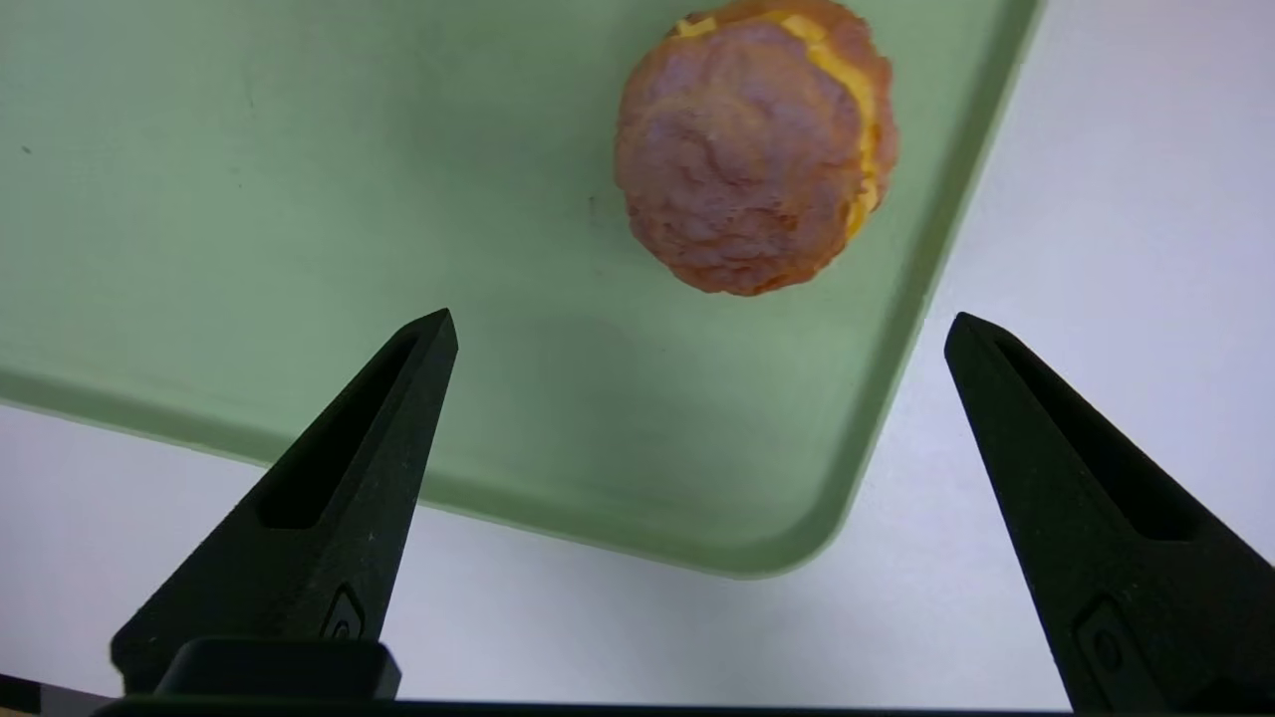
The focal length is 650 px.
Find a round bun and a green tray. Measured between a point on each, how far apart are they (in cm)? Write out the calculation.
Round bun: pixel (754, 135), depth ≈ 14.1 cm
Green tray: pixel (303, 170), depth ≈ 20.5 cm
Gap in the image plane ≈ 13.3 cm
Depth gap = 20.5 - 14.1 = 6.4 cm
Total distance = √(gap in the image plane² + depth gap²) = √(13.3² + 6.4²) = 14.8 cm
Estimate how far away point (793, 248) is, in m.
0.154
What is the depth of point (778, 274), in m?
0.161
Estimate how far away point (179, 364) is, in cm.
22.8
